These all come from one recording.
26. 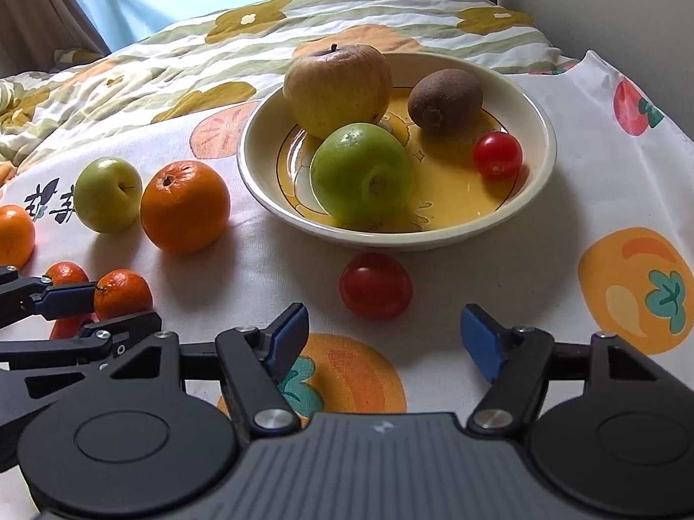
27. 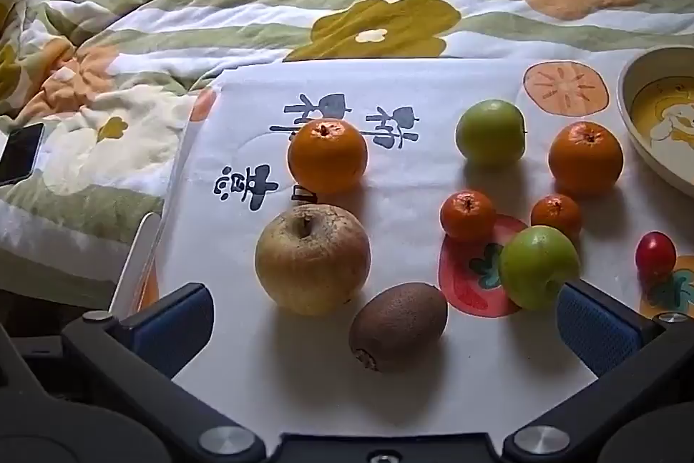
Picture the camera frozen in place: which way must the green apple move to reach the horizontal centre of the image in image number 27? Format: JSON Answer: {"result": "left"}
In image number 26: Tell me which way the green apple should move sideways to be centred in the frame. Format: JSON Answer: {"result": "right"}
